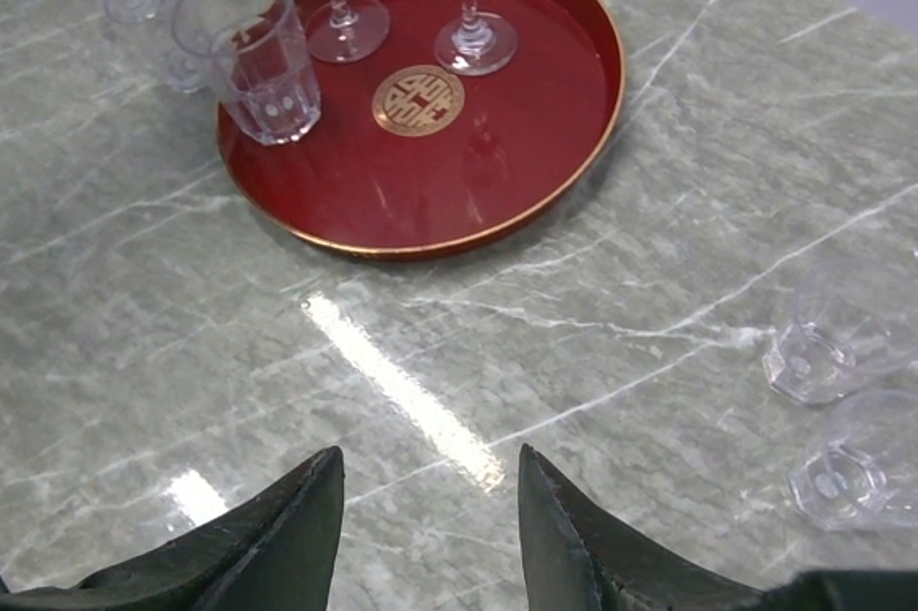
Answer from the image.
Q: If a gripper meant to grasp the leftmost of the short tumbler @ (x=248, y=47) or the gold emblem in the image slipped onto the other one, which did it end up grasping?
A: the gold emblem
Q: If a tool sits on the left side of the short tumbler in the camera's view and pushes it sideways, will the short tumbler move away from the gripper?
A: no
